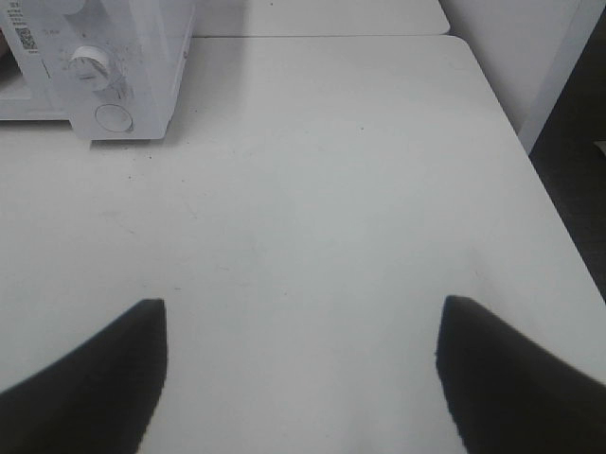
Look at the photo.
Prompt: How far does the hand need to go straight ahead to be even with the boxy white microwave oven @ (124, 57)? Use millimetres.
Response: 364

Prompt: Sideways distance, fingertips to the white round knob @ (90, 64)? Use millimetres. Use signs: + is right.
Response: -183

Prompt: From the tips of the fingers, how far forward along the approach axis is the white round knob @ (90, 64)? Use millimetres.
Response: 348

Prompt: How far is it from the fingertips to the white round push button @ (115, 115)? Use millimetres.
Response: 436

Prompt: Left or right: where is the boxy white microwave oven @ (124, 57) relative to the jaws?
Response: left

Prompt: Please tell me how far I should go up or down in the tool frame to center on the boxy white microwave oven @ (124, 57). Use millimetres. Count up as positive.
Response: +46

